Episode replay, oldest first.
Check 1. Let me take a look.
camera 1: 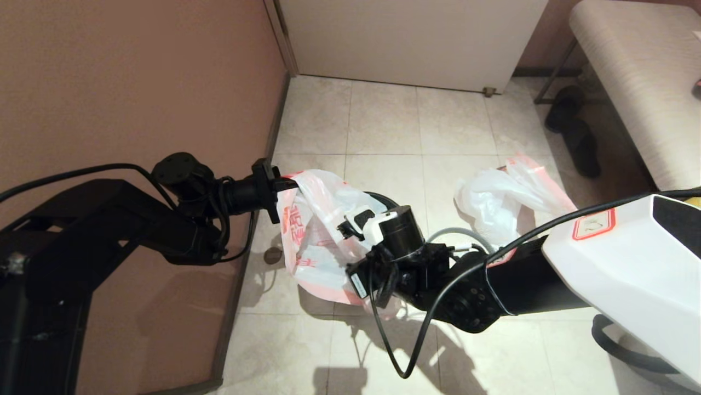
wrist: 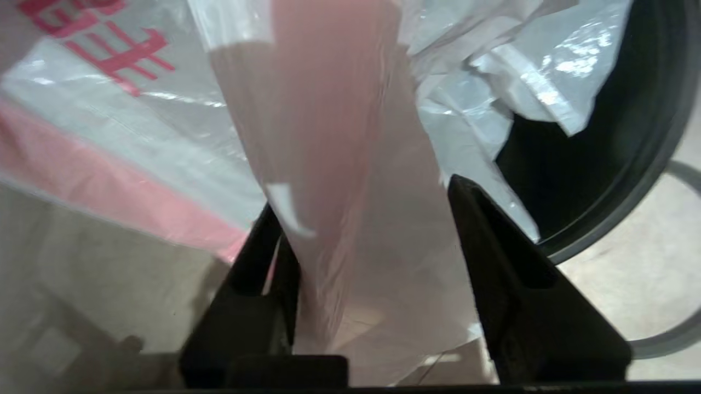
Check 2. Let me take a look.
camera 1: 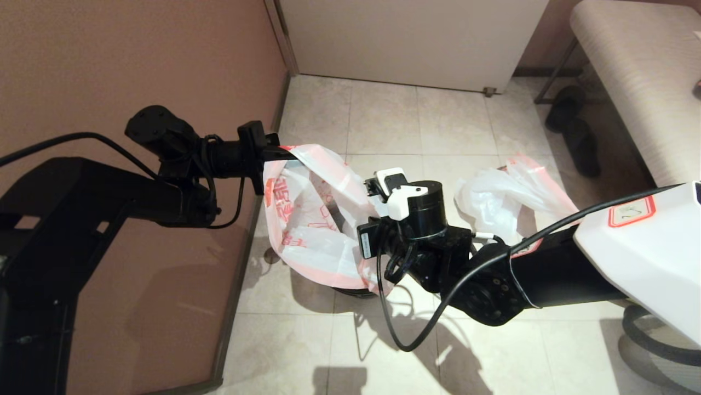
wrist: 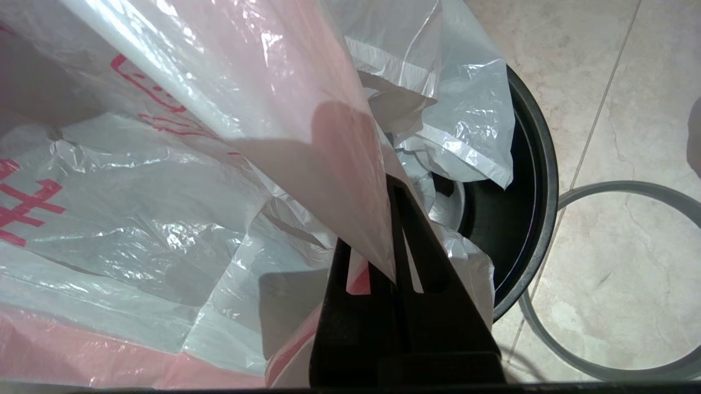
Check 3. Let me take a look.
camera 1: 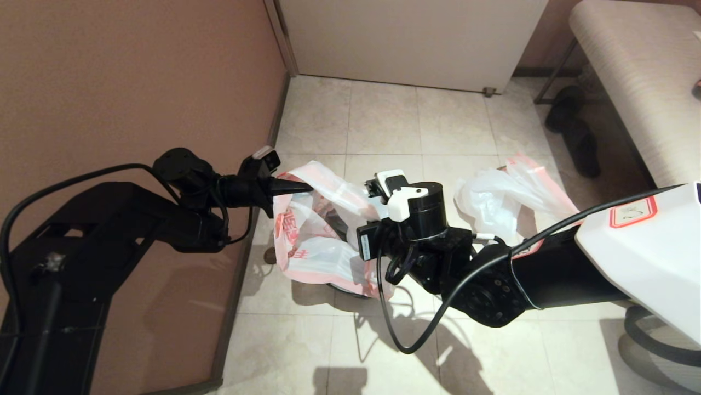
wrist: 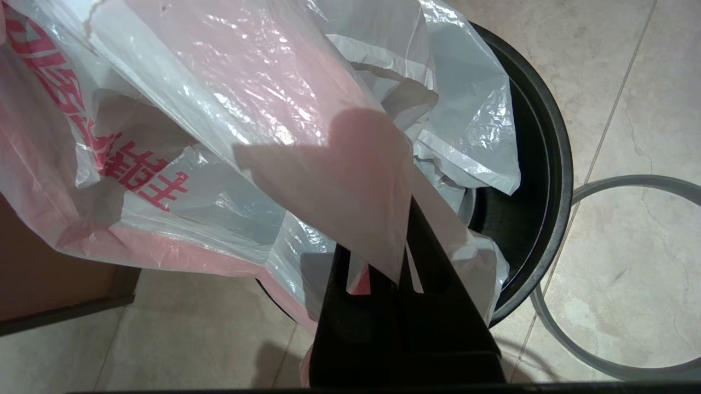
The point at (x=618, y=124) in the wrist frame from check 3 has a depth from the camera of 45 cm.
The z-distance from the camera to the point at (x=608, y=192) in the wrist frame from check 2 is 46 cm.
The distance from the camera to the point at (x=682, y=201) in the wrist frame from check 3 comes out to 45 cm.
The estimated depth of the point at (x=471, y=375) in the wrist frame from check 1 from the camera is 49 cm.
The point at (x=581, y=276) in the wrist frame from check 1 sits 48 cm from the camera.
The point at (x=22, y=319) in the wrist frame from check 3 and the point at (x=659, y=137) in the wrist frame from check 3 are 85 cm apart.
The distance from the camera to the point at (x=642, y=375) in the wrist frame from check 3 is 45 cm.
